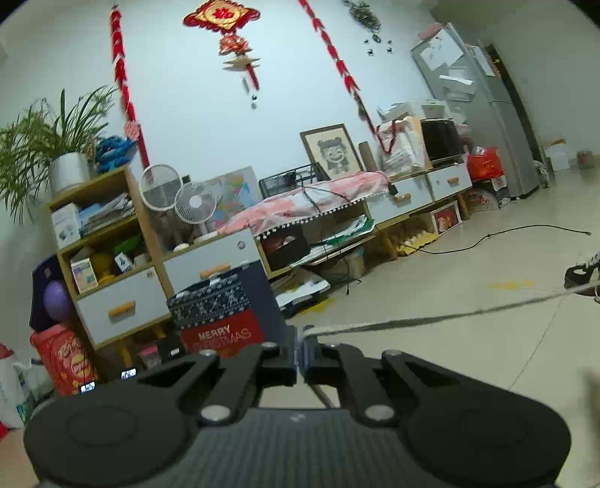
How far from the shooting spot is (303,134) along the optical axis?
58.43 inches

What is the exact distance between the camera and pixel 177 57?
119.6 cm

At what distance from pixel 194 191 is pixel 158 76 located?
2.621 feet

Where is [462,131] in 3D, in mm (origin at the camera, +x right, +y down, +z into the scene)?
(1219, -981, 1658)

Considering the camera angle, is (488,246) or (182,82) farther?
(182,82)

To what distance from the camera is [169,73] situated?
119.2cm

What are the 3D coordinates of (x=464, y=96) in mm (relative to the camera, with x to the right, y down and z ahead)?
(1323, -1334, 1644)

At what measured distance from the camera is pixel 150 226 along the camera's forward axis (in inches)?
44.38

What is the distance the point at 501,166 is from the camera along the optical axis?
5.373 feet

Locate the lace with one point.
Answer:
[431,319]

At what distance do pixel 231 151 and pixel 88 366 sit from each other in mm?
1248

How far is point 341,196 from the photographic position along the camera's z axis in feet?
4.071

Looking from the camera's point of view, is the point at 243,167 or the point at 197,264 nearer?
the point at 197,264

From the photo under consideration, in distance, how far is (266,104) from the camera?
1.408m

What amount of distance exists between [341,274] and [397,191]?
523 mm

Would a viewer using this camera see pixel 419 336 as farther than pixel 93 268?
No

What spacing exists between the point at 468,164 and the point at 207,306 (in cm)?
192.5

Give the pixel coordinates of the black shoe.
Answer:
(583,271)

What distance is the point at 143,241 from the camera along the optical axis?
3.322ft
